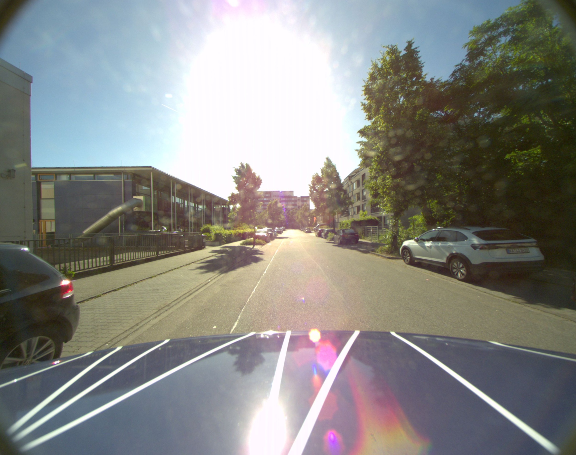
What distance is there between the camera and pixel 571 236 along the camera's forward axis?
7360mm

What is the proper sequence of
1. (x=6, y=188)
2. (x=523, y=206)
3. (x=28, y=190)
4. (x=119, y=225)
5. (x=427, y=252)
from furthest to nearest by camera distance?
(x=119, y=225), (x=28, y=190), (x=6, y=188), (x=523, y=206), (x=427, y=252)

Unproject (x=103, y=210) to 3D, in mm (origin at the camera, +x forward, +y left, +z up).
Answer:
(18371, 16850, 1700)

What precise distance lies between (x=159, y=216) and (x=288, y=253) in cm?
2066

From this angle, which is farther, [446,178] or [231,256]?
[231,256]

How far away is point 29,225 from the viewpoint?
883cm

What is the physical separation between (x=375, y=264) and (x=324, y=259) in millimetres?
2548

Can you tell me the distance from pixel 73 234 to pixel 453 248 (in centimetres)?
2750

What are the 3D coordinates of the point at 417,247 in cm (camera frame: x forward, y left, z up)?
(767, -484, -66)

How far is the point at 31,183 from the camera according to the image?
8.92m

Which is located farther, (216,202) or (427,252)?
(216,202)

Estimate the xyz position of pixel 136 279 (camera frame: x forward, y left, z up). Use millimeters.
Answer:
(6577, 4956, -1610)

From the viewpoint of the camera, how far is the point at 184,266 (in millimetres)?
8769

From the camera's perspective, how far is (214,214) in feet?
111

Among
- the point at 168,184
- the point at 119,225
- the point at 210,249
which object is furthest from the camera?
the point at 168,184

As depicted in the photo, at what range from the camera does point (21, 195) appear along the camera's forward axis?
8.57 m

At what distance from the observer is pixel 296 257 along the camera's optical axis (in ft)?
37.6

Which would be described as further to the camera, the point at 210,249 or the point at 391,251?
the point at 210,249

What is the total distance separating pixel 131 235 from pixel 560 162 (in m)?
22.3

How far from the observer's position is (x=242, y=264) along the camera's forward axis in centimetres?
972

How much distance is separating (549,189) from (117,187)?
26.9 meters

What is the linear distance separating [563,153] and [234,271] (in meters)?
12.0

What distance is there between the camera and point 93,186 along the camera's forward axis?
18350 mm
